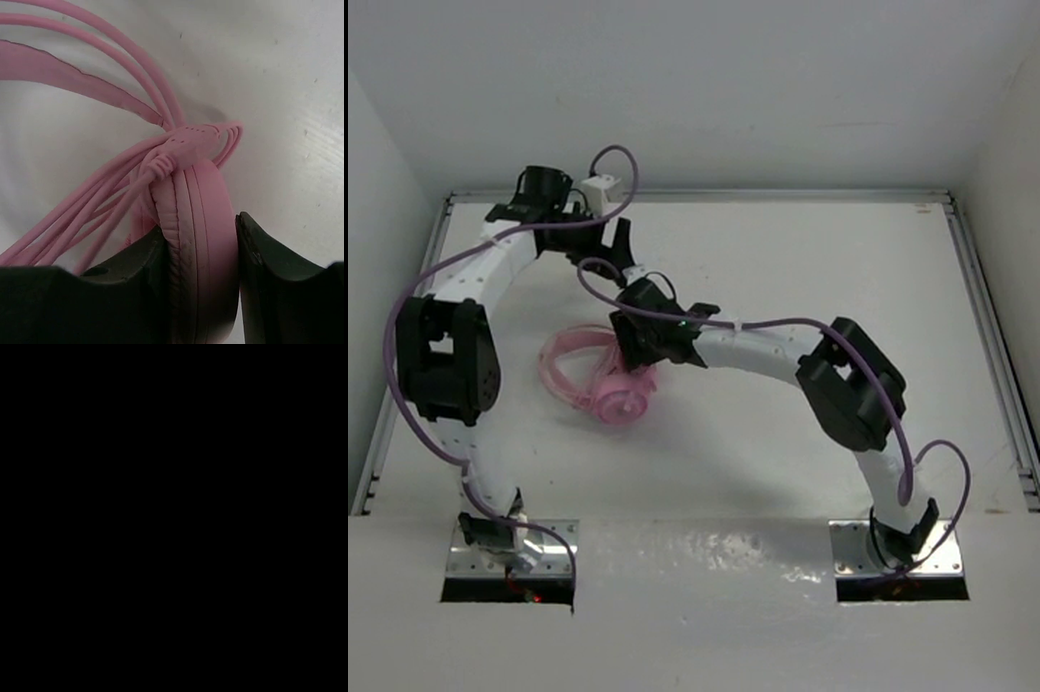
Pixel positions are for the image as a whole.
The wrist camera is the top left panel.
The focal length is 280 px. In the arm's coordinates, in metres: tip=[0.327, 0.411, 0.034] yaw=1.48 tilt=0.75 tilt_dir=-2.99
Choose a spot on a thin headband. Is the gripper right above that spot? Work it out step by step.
Thin headband: at (63, 60)
Where the gripper would land: (205, 217)
Offset right in the picture ≈ -0.111 m
Offset up in the picture ≈ 0.097 m
Picture right, in the arm's axes = (cos(yaw), sin(yaw)) = (cos(1.48), sin(1.48)) = (0.091, 0.996)
Picture up, in the arm's axes = (-sin(yaw), cos(yaw)) = (-0.996, 0.091)
Move = offset right * picture right + offset up * picture up = -0.111 * (0.091, 0.996) + 0.097 * (-0.996, 0.091) = (-0.107, -0.102) m
Target = tip + move = (0.327, 0.411) + (-0.107, -0.102) = (0.220, 0.309) m
Distance to move = sqrt((-0.107)^2 + (-0.102)^2) = 0.148 m
Lined up (within 0.02 m)? 0.148 >= 0.02, so no
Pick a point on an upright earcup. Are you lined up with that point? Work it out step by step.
Upright earcup: at (199, 251)
Where the gripper would land: (205, 217)
Offset right in the picture ≈ 0.008 m (measured in the arm's xy plane; from this camera angle, the point appears left of the landing spot)
Offset up in the picture ≈ 0.001 m
Picture right, in the arm's axes = (cos(yaw), sin(yaw)) = (cos(1.48), sin(1.48)) = (0.091, 0.996)
Picture up, in the arm's axes = (-sin(yaw), cos(yaw)) = (-0.996, 0.091)
Move = offset right * picture right + offset up * picture up = 0.008 * (0.091, 0.996) + 0.001 * (-0.996, 0.091) = (0.000, 0.008) m
Target = tip + move = (0.327, 0.411) + (0.000, 0.008) = (0.327, 0.419) m
Distance to move = sqrt(0.000^2 + 0.008^2) = 0.008 m
Lined up (within 0.02 m)? 0.008 < 0.02, so yes
